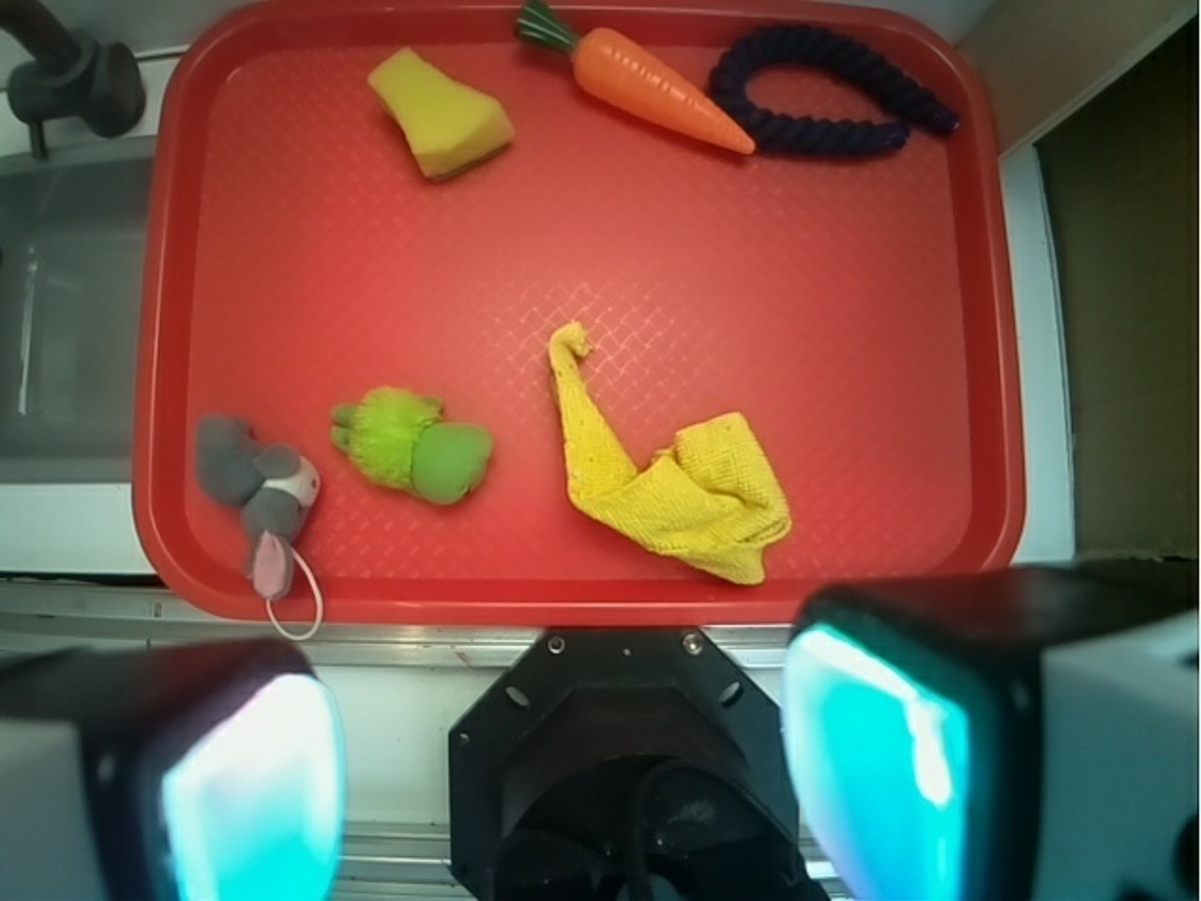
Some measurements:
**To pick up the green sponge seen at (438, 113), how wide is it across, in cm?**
About 3.9 cm across.

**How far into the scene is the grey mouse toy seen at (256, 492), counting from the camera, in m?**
0.262 m, roughly.

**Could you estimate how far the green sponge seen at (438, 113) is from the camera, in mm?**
I'd say 284 mm.

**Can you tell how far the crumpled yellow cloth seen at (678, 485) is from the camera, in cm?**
25.1 cm or so.

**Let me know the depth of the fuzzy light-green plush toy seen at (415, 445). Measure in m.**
Roughly 0.268 m.

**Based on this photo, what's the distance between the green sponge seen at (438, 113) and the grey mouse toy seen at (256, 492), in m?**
Somewhere around 0.192 m.

